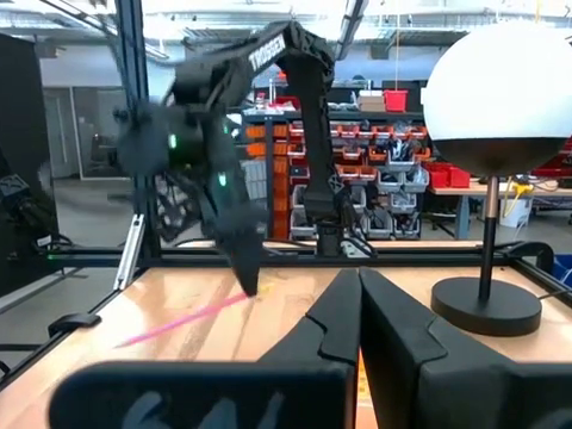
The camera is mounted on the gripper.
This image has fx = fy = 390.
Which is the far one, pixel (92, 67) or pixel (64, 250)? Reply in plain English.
Between pixel (92, 67) and pixel (64, 250), the greater distance from the camera belongs to pixel (92, 67).

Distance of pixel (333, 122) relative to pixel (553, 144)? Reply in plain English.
The real-world distance between pixel (553, 144) and pixel (333, 122) is approximately 1.99 metres.

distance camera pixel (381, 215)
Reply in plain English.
The depth at pixel (381, 215) is 2.34 metres.

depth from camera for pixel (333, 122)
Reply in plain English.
The camera sees pixel (333, 122) at a depth of 2.37 metres.

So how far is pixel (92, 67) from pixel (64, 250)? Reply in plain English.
As the crow flies, pixel (92, 67) to pixel (64, 250) is 4.81 metres.

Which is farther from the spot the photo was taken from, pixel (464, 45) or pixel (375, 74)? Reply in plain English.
Of pixel (464, 45) and pixel (375, 74), the more remote from the camera is pixel (375, 74).

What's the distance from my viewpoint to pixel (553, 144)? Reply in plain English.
The estimated depth of pixel (553, 144) from the camera is 0.44 metres.

